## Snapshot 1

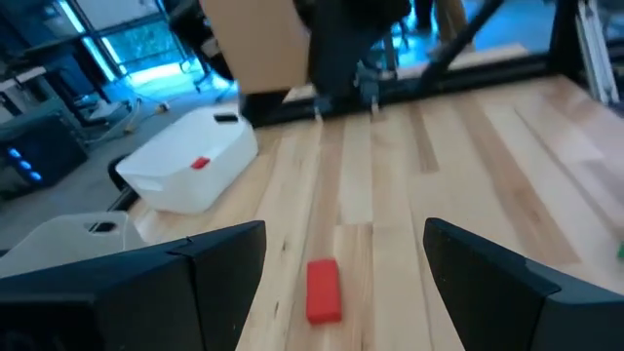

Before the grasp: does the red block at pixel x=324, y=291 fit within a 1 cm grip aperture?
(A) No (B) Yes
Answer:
A
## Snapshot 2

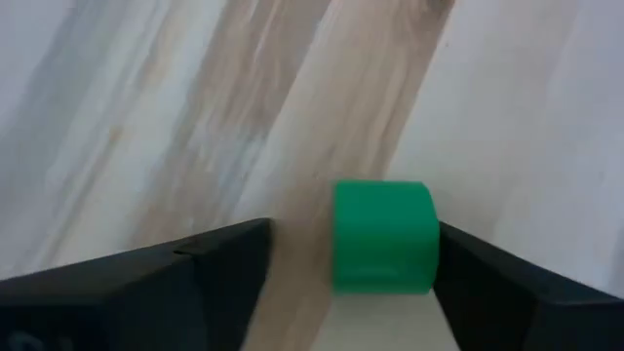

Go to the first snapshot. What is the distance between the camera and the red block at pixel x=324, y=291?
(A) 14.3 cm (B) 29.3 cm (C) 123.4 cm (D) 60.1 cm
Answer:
B
